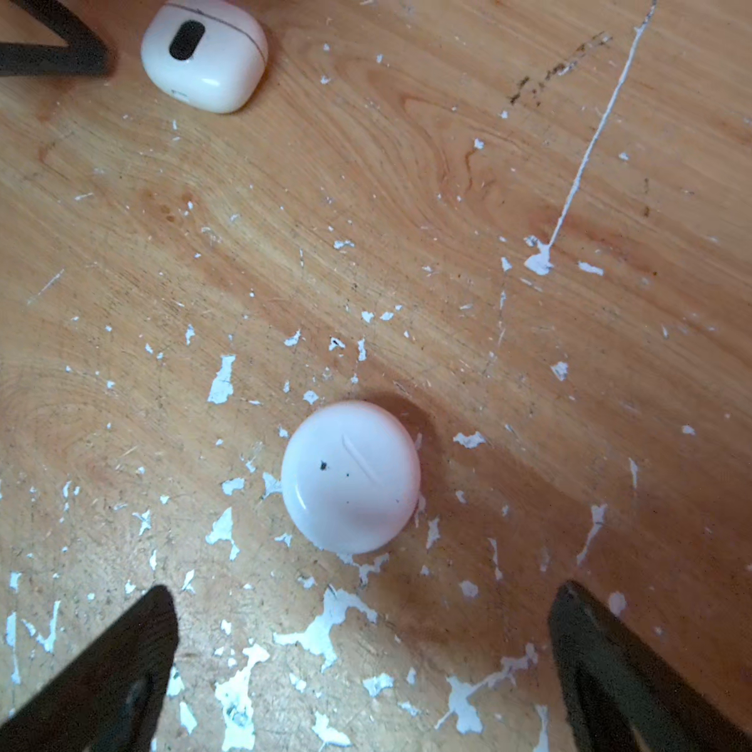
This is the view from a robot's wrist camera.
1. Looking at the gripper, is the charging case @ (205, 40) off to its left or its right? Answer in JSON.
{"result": "left"}
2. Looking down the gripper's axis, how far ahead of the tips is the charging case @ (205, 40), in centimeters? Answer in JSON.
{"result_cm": 16.1}
